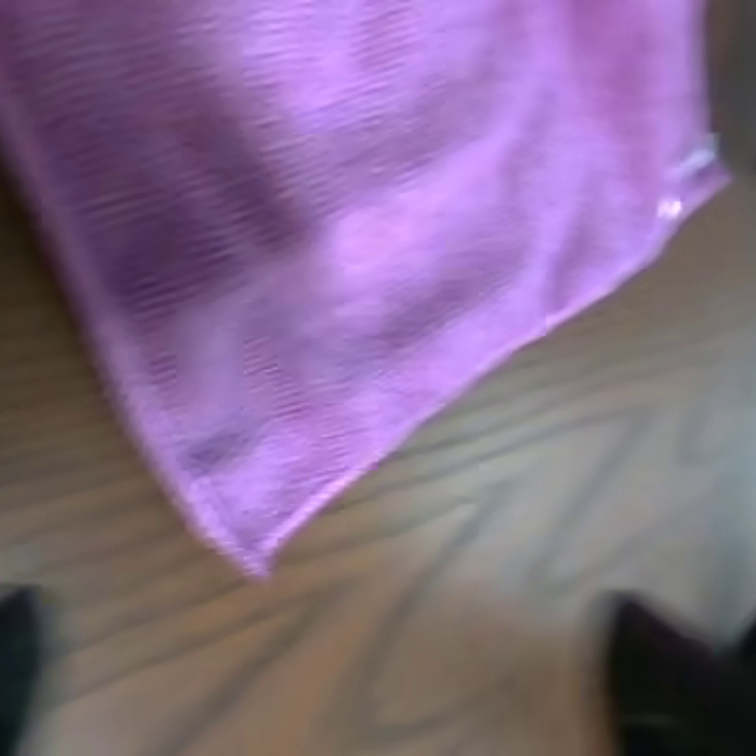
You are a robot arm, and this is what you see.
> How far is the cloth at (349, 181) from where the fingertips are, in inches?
4.0
